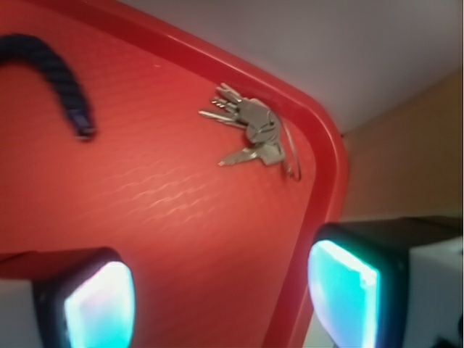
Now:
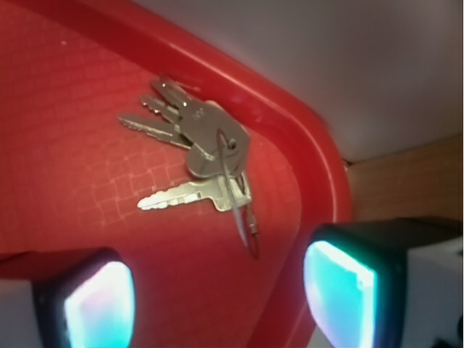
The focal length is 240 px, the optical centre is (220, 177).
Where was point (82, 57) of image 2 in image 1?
[170, 74]
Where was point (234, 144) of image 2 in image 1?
[273, 122]
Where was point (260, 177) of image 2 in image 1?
[288, 145]
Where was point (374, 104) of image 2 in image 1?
[354, 92]
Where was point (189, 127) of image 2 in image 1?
[245, 114]
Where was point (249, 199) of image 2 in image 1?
[283, 156]
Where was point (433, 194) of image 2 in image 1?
[393, 137]
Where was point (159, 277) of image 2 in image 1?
[234, 207]
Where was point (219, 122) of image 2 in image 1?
[261, 110]
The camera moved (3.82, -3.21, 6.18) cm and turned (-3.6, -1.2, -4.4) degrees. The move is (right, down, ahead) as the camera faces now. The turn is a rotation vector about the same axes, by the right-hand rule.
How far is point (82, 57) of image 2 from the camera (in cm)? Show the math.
Same point in image 1: (170, 74)
Lens distortion: too large to triangulate
Estimated depth: about 10.7 cm
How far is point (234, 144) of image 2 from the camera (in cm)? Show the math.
Same point in image 1: (273, 122)
Lens distortion: small
With the camera's turn undone = (273, 122) rotated by (3.6, 1.2, 4.4) degrees = (284, 110)
Shift in x = 284 - 234 = 50 px
Pixels from centre = 284 - 220 = 64 px
Depth = (focal length * move right - pixels from centre * move ahead) / shift = (240 * 3.82 - 64 * 6.18) / 50 = (916.8 - 395.52) / 50 = 521.28 / 50 = 10.4 cm
